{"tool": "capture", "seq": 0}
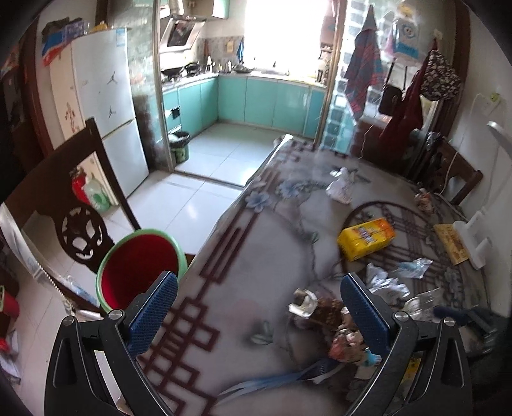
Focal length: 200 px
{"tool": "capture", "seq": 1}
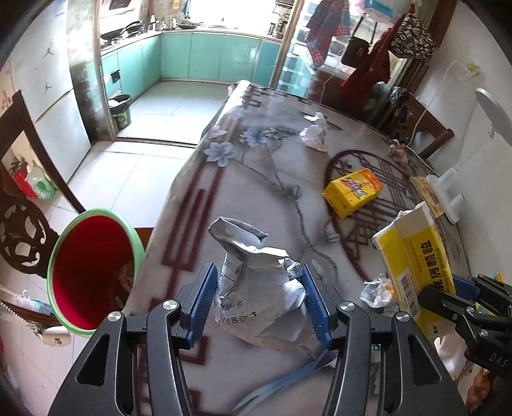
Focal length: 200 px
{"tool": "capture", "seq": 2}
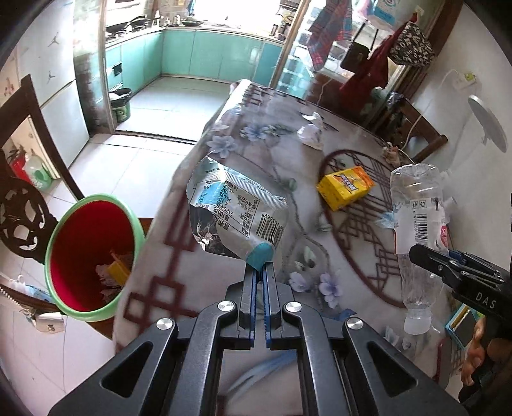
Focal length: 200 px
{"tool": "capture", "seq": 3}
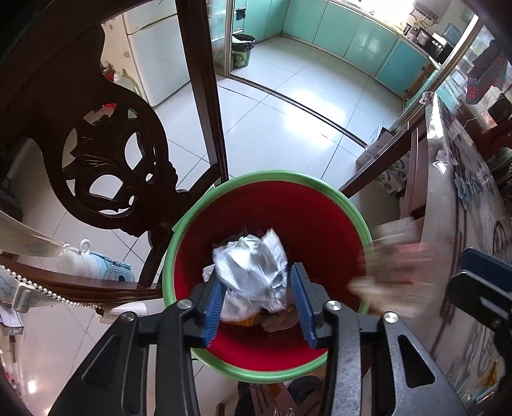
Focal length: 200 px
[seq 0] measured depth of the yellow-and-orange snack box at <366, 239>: 34.1 centimeters
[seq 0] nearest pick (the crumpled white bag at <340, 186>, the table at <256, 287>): the table
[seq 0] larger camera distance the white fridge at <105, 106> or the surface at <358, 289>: the white fridge at <105, 106>
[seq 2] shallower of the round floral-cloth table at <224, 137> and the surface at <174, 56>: the round floral-cloth table at <224, 137>
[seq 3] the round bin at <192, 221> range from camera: 21.7 centimeters
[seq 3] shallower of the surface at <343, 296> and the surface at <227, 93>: the surface at <343, 296>
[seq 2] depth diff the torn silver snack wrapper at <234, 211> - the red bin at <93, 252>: -26.4 centimeters
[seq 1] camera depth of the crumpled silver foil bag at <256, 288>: 9.4 centimeters
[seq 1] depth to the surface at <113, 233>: 33.3 centimeters
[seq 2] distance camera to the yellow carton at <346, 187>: 32.7 centimeters
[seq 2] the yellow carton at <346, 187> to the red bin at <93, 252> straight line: 60.6 centimeters
